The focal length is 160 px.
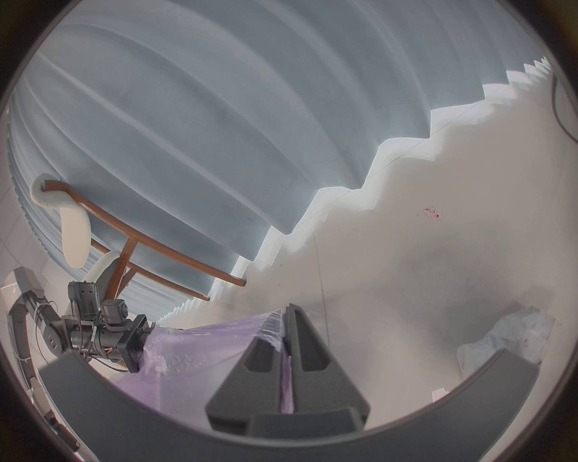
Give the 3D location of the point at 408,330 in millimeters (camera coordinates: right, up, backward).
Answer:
(160, -133, -153)

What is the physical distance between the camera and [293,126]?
0.265 metres

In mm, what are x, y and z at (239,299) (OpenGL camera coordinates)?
(-169, -232, -491)

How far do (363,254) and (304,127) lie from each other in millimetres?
264

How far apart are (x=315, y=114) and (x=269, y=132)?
114mm

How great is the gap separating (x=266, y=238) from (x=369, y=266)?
13.77 inches

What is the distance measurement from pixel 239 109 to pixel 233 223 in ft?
1.020

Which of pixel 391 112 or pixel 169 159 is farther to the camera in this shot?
pixel 169 159

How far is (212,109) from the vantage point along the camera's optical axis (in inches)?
9.84

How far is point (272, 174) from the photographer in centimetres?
35.3

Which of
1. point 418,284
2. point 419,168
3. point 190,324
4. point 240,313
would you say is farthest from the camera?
point 190,324

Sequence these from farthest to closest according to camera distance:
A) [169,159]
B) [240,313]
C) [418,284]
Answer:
[240,313] → [169,159] → [418,284]

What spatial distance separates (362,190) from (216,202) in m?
0.392

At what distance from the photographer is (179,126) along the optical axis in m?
0.240

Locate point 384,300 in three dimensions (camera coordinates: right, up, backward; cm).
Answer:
(14.6, -10.4, -20.2)

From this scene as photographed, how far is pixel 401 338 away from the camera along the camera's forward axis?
154 mm

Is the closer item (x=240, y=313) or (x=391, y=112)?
(x=391, y=112)

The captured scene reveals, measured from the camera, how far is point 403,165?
0.916ft

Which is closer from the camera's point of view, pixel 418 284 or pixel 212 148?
pixel 418 284

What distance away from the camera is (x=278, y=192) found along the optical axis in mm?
371

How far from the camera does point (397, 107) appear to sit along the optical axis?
0.763ft

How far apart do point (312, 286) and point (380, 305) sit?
0.151 metres

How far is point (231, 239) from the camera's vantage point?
1.537 ft
